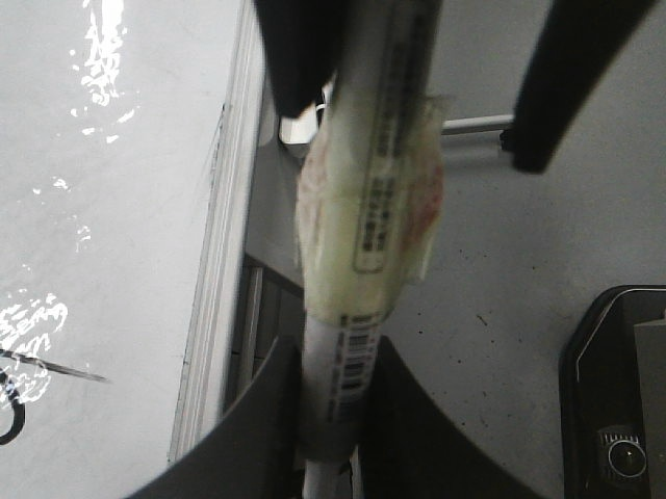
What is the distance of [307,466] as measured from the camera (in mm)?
103

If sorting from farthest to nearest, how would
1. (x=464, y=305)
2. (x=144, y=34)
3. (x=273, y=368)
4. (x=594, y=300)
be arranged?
1. (x=464, y=305)
2. (x=594, y=300)
3. (x=144, y=34)
4. (x=273, y=368)

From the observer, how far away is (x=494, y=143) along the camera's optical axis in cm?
114.5

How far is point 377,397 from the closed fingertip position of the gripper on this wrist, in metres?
0.028

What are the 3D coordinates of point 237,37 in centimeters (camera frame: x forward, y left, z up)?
(28.7, 5.3, 10.6)

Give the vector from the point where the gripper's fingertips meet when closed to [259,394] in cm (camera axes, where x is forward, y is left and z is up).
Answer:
(-3.0, 1.2, 0.5)

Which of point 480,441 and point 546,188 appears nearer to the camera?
point 480,441

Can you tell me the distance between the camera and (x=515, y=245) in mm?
1054

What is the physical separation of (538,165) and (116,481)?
8.20 inches

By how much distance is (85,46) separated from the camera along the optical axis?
0.780 feet

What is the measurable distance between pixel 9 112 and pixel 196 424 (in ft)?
0.502

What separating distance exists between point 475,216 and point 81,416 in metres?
0.986

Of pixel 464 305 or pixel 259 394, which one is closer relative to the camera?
pixel 259 394

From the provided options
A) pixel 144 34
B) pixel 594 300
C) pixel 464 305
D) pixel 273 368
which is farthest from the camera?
pixel 464 305

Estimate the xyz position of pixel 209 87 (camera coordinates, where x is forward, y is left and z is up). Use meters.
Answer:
(0.270, 0.065, 0.074)

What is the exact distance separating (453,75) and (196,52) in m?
1.065

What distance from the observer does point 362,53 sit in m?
0.072

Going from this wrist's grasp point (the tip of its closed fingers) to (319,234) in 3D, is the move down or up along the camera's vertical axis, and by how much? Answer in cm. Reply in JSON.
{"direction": "up", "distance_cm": 3.2}

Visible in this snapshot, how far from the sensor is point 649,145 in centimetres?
104.8

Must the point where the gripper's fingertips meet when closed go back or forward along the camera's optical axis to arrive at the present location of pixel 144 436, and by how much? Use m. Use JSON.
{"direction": "forward", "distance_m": 0.100}

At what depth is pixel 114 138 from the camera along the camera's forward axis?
9.30 inches

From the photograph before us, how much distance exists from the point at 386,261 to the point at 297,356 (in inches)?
1.19

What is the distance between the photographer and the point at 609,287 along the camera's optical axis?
976 mm

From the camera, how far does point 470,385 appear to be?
0.989 meters

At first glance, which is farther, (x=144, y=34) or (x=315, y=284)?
(x=144, y=34)

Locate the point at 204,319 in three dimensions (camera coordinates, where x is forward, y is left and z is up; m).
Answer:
(0.239, 0.060, -0.042)

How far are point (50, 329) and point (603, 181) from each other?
1.077m
